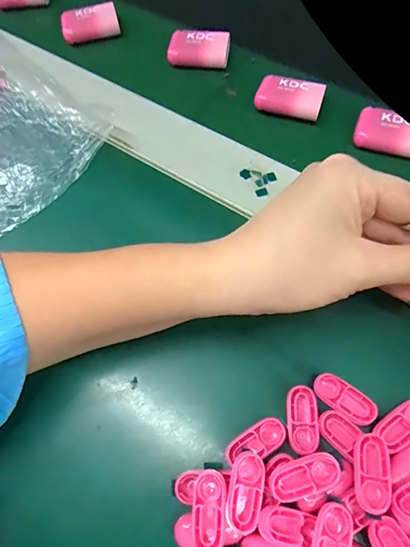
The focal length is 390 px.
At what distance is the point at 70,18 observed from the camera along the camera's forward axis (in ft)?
1.150

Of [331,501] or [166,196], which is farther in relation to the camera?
[166,196]

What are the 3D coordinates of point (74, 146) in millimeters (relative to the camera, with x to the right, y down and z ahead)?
(-99, -96, 296)

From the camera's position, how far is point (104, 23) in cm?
35.7

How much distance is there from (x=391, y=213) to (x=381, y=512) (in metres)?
0.136

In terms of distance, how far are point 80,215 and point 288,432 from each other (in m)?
0.198

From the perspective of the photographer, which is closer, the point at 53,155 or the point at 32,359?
the point at 32,359

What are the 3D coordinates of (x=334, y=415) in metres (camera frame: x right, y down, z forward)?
(0.069, 0.075, 0.208)

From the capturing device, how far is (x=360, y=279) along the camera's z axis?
0.174 meters

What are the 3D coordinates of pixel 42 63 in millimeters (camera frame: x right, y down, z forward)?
(-121, -157, 293)

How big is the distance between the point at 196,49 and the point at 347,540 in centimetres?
35.1

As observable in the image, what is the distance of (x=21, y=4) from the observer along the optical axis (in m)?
0.385

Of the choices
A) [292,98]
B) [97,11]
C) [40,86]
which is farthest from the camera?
[97,11]

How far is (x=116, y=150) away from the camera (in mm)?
289

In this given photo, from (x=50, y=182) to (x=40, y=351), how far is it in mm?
146

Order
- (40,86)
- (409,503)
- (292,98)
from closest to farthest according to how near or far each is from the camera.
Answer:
(409,503) → (40,86) → (292,98)

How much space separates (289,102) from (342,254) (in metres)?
0.179

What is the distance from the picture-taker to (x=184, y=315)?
189 millimetres

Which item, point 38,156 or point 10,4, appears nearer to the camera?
point 38,156

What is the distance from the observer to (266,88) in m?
0.304

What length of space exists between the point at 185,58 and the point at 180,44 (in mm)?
15

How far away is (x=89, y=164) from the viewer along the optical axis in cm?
29.1

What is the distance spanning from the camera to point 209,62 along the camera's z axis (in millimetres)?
326
